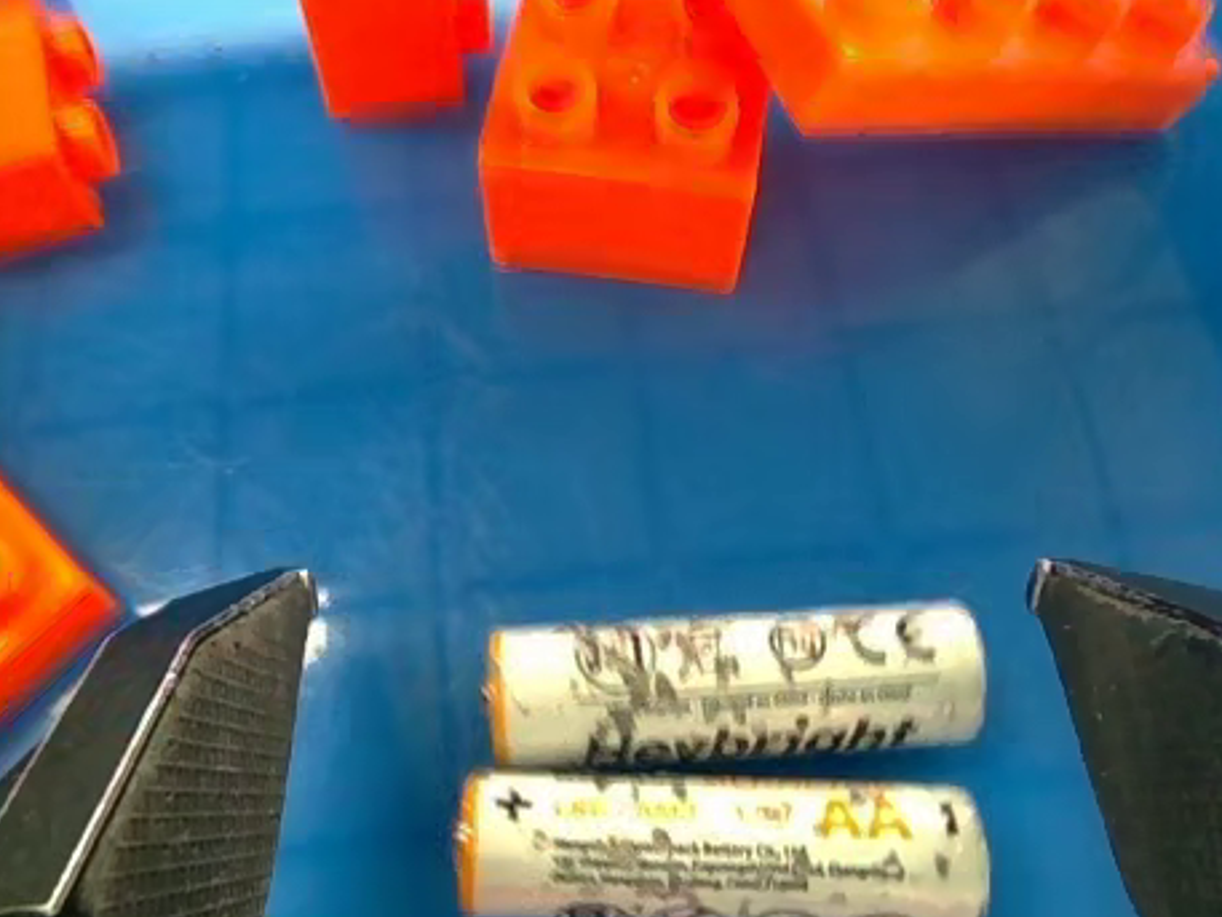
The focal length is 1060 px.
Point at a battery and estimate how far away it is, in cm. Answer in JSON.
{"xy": [677, 851], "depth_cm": 10.0}
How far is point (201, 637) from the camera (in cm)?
7.8
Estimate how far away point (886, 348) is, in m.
0.129
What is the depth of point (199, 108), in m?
0.147
